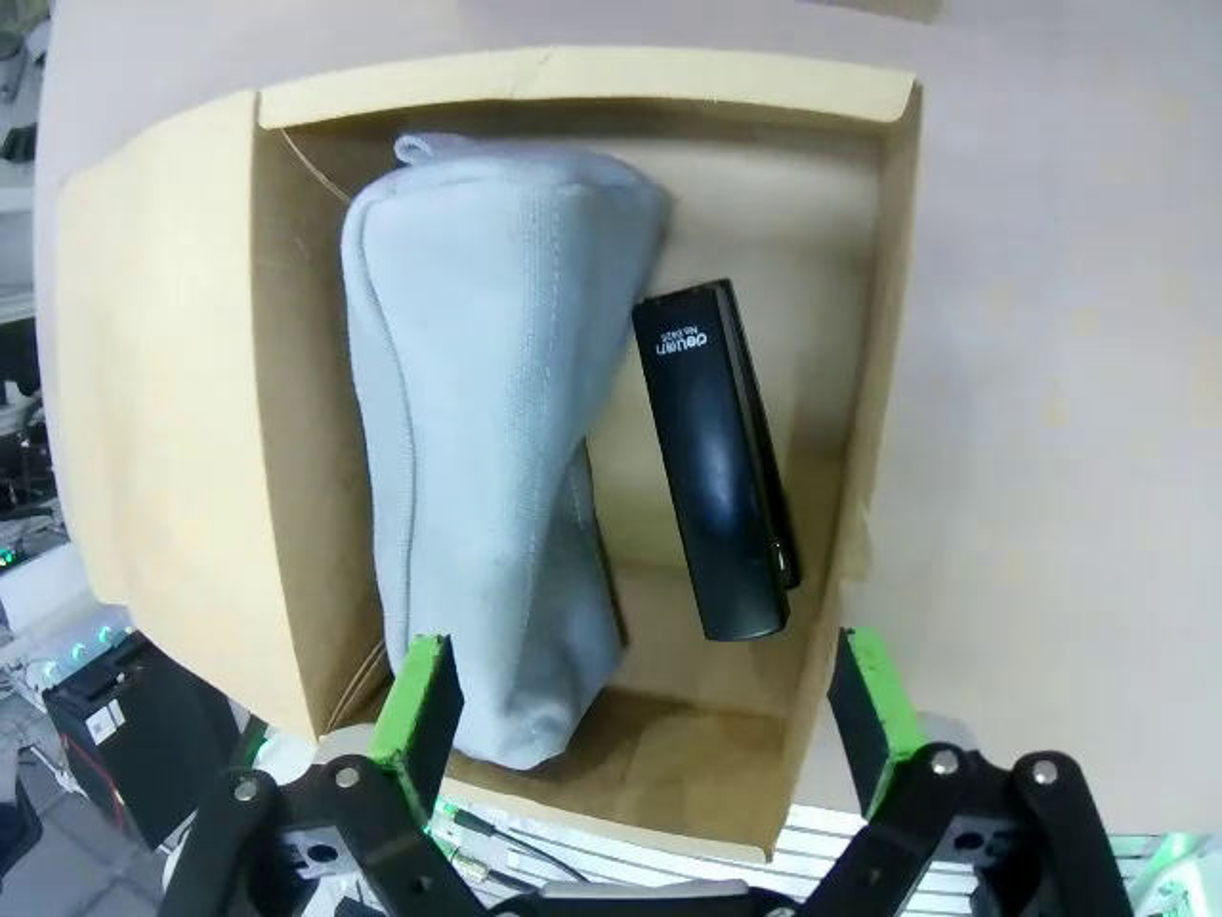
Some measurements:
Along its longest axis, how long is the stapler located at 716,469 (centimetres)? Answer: 12.2
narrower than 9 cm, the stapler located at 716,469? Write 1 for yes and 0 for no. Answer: 1
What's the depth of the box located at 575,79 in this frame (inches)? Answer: 5.5
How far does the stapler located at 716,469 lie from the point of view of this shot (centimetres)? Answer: 22.4
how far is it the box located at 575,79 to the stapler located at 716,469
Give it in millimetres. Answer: 130
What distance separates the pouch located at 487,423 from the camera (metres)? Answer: 0.182
